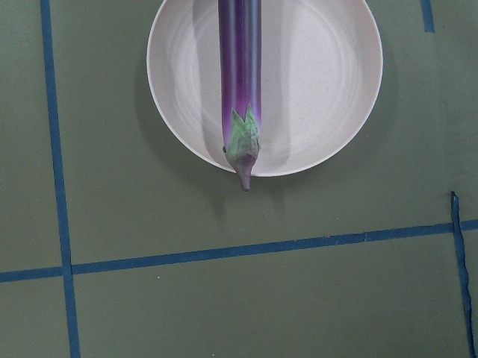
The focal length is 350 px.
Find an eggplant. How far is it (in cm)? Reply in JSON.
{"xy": [239, 67], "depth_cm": 32.5}
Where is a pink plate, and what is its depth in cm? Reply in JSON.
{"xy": [322, 83], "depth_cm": 36.0}
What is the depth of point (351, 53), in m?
0.36
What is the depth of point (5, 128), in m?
0.36
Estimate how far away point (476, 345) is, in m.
0.35
